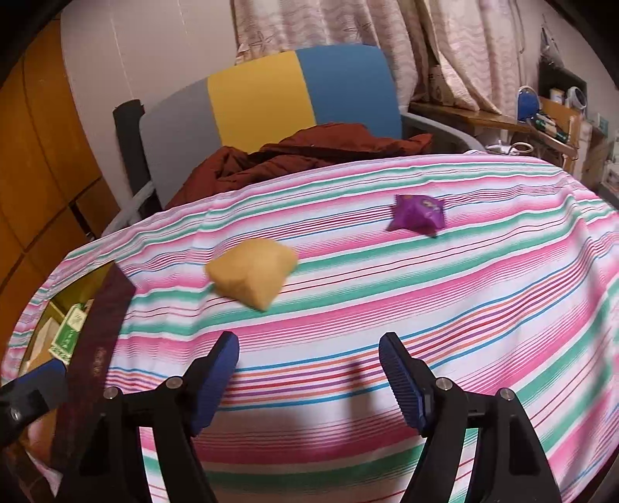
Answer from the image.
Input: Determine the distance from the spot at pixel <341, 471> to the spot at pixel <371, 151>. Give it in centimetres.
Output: 53.4 cm.
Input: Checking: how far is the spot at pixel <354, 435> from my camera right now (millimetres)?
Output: 114 mm.
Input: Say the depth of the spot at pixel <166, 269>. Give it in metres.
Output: 0.274 m.
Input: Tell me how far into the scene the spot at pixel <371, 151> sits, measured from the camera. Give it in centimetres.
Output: 46.1 cm.
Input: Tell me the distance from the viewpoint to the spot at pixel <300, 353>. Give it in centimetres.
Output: 16.3 cm.
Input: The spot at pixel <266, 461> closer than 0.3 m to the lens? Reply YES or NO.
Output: YES.
